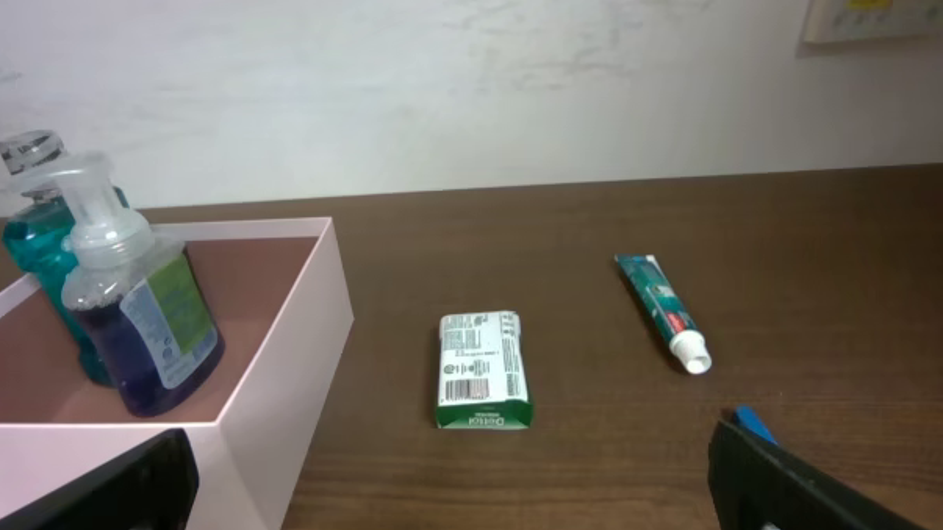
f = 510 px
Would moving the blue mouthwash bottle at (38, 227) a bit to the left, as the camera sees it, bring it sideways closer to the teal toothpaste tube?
no

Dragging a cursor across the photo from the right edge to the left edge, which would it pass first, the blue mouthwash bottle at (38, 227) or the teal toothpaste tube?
the teal toothpaste tube

